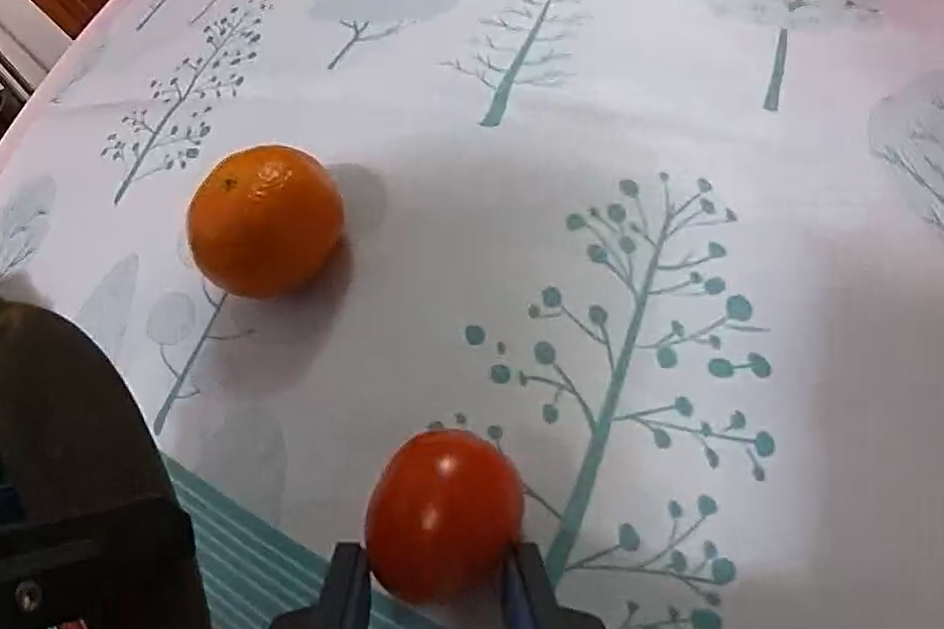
If the red tomato at x=445, y=505 and the orange at x=267, y=214 were swept leftward together in the camera's view, which of the red tomato at x=445, y=505 or the orange at x=267, y=214 would be at the back, liable to be bumped from behind?
the red tomato
Reading the scene left to right like a line of text, which comes first, the orange at x=267, y=214 or the red tomato at x=445, y=505?
the orange
